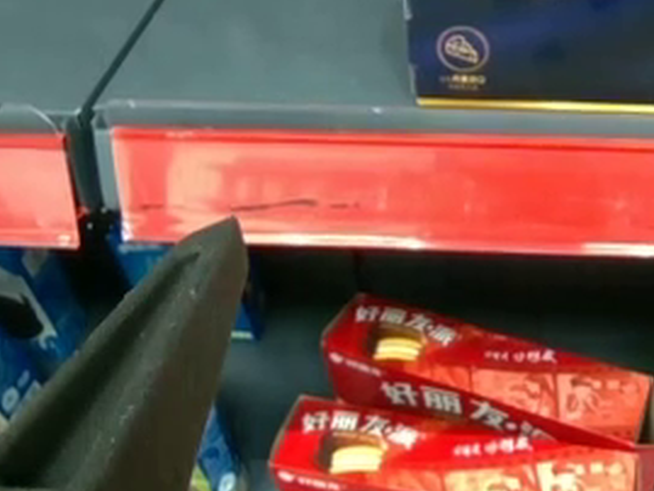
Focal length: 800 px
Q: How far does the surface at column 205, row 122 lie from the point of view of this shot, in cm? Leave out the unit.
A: 29.8
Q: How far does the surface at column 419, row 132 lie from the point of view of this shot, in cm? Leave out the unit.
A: 27.3
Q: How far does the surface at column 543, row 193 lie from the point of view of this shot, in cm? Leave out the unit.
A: 26.7
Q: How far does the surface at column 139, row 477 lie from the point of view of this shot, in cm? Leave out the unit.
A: 8.9
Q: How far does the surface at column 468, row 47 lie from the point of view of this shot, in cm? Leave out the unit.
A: 25.5
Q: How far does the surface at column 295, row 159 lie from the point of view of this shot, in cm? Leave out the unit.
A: 28.5
